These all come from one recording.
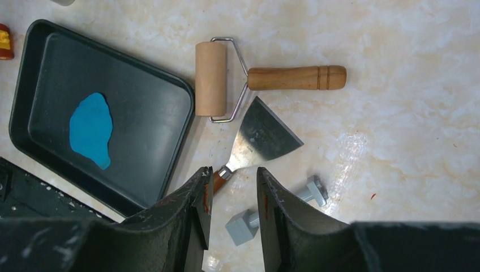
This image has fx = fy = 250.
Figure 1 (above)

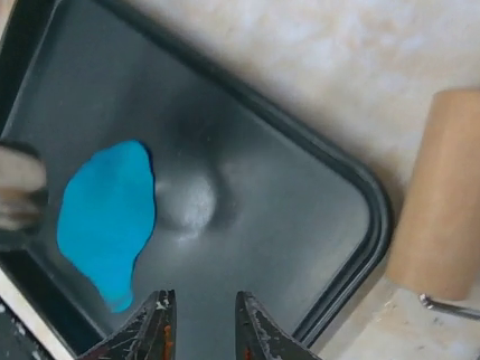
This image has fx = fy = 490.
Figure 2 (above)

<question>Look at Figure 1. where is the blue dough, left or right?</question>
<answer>Left</answer>
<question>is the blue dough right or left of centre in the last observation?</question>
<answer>Left</answer>
